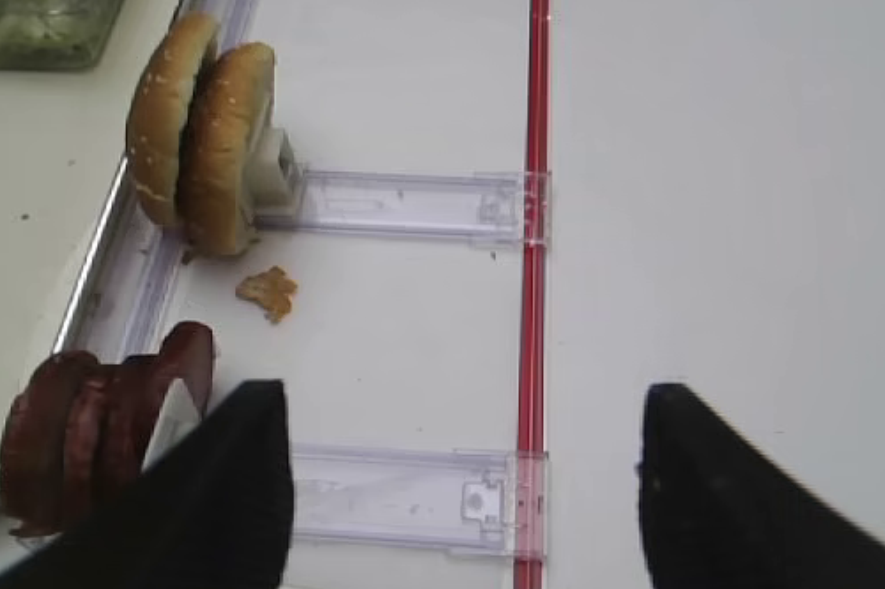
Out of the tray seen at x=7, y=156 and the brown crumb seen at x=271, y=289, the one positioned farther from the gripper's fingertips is the tray.
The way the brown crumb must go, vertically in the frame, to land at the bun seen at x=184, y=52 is up.
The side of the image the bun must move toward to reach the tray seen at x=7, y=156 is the left.
